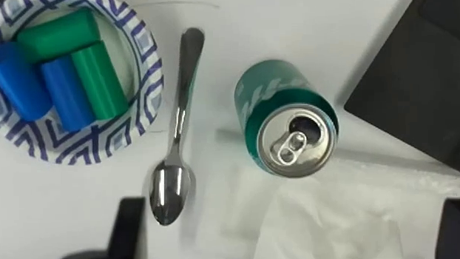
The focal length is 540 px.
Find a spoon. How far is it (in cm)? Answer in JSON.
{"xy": [173, 177], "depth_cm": 49.7}
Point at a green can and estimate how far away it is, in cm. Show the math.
Pixel: (288, 118)
Edge pixels: (249, 151), (314, 90)
Size in pixels = √((314 - 249)² + (151 - 90)²) = 89 px
Real size ≈ 6.0 cm
Depth = focal length × real size / size in pixels = 540 × 6.0 / 89 = 36.4 cm
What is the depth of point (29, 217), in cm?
52.6
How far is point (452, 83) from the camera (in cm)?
47.3
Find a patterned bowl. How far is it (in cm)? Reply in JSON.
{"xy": [38, 137], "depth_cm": 45.8}
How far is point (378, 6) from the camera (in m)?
0.453
